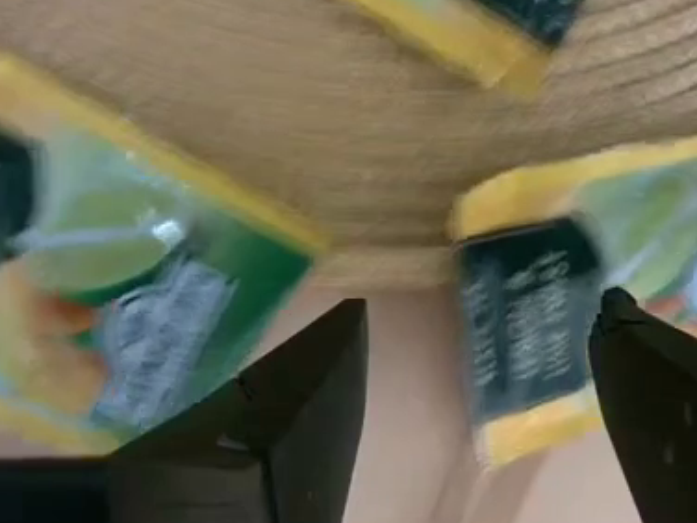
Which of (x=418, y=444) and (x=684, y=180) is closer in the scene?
(x=684, y=180)

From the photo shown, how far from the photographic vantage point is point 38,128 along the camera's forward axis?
10.9 cm

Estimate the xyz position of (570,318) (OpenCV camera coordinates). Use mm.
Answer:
(45, 12, 120)

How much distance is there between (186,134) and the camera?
11.5cm

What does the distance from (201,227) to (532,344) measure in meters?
0.068

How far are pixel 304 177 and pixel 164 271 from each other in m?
0.031

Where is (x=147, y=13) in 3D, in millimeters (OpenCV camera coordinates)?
(-35, -44, 110)

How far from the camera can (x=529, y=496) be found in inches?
5.54

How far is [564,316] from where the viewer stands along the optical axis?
0.393ft

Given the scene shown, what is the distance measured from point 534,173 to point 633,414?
4.7 centimetres

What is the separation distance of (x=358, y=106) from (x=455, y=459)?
81 millimetres

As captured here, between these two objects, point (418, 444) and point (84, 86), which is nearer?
point (84, 86)

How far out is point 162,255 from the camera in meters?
0.113

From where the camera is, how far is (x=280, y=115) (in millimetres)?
115

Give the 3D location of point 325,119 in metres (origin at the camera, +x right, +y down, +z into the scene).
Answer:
(-0.004, -0.027, 0.116)

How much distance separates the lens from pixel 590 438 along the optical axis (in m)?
0.138

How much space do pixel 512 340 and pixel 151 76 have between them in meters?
0.085

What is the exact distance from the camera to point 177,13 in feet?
0.361

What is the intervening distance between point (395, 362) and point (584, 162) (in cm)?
5.7

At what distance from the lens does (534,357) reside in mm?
122
